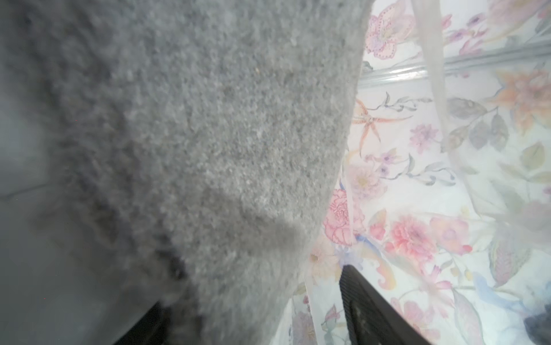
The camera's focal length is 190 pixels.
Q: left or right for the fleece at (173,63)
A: left
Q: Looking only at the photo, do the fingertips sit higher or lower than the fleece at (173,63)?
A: lower
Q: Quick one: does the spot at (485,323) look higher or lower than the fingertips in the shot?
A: lower
